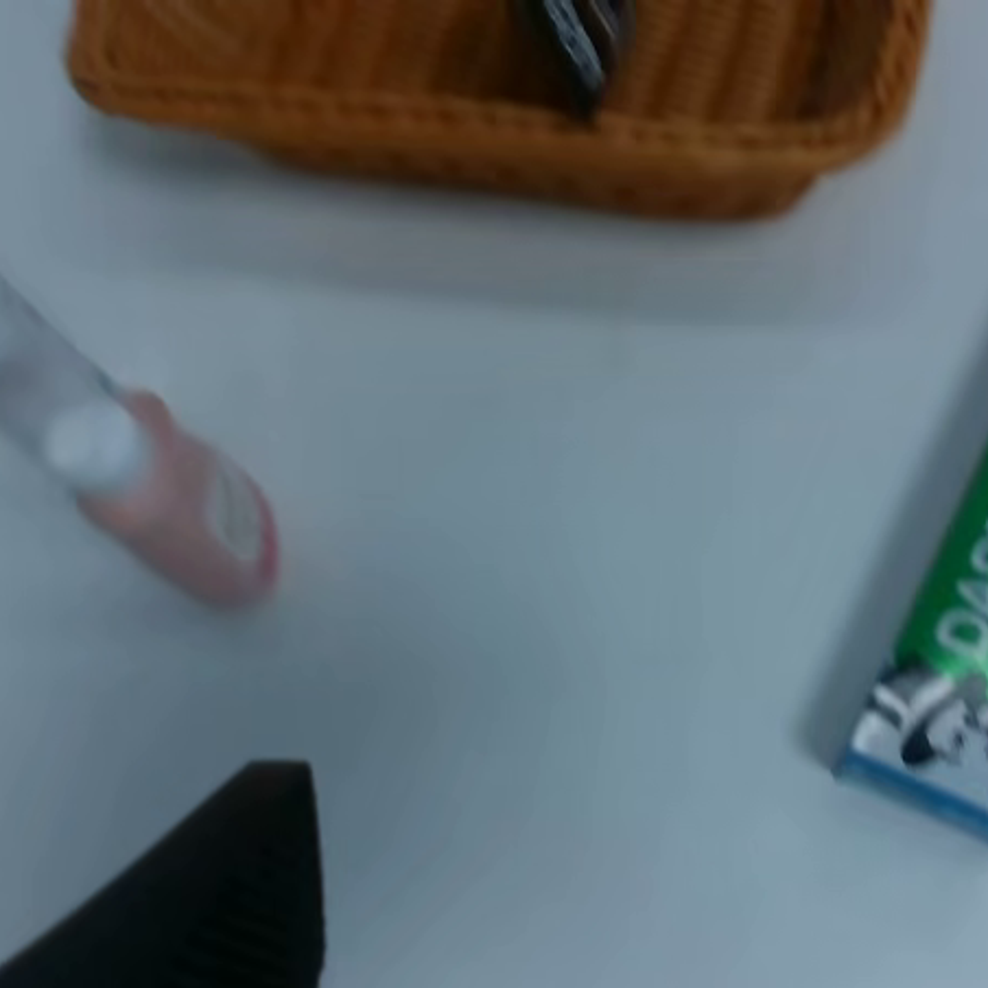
The sideways and vertical offset from the gripper's axis to the packet at <578, 38> is two centimetres to the left and six centimetres up.
With respect to the fingers, the pink bottle at <173, 508> is located on the left.
To be level with the pink bottle at <173, 508>, the gripper must still advance twenty-six centimetres.
For the fingertips to be even with the packet at <578, 38>, the arm must advance thirty-five centimetres.
